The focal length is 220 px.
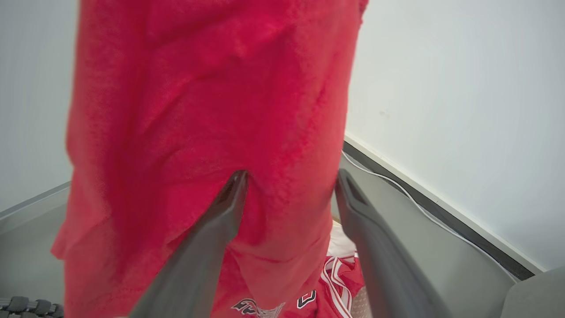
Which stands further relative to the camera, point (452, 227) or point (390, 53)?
point (452, 227)

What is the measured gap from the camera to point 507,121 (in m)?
0.414

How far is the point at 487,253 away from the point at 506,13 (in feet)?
1.776

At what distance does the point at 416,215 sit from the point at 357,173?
19.5cm

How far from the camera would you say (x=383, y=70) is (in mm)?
546

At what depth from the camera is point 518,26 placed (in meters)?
0.344

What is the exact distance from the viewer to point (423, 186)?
60.2 cm

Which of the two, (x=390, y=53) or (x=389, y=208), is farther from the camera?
(x=389, y=208)

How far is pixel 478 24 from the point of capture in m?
0.382

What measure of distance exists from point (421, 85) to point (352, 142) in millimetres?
259

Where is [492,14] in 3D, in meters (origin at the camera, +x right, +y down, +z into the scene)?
(0.367, -0.251, 0.362)

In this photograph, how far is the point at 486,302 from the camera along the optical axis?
46.2 cm

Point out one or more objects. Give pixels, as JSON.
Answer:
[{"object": "cloth", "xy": [212, 111]}]

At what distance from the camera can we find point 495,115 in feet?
1.393

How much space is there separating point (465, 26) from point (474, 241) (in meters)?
0.511

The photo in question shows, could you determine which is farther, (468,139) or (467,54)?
(468,139)

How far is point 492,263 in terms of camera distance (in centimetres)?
52.4

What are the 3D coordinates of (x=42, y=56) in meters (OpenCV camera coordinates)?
(-0.420, -0.177, 0.355)
